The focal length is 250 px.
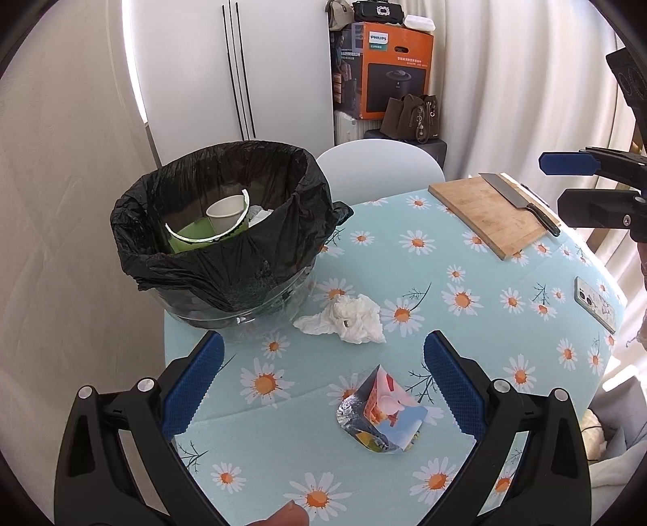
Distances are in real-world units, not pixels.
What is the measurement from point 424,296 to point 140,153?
113.0cm

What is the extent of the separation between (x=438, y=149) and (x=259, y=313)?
1.233 metres

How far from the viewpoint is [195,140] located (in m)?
1.058

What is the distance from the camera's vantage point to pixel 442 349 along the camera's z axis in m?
0.090

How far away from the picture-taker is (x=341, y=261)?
1.327ft

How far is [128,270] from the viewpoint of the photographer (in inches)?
6.83

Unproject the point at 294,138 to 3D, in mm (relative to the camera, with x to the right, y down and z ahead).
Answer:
(-162, -702, 1283)

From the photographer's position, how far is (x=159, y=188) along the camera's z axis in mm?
286

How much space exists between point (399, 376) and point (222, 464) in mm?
240

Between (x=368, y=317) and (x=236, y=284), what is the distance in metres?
0.166

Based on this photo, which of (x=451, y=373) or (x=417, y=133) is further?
(x=417, y=133)

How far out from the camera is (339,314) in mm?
297

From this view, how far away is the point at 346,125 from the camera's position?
1223mm

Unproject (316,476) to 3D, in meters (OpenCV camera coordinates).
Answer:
(-0.006, 0.229, 0.195)

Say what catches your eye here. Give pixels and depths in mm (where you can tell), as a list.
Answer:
- cleaver [522, 202]: 481 mm
- crumpled white tissue [352, 320]: 290 mm
- colourful foil wrapper [384, 413]: 221 mm
- wooden cutting board [489, 215]: 455 mm
- white chair [380, 166]: 592 mm
- phone [597, 304]

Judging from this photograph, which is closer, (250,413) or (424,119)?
(250,413)

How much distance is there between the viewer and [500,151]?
0.847 metres

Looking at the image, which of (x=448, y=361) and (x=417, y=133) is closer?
(x=448, y=361)
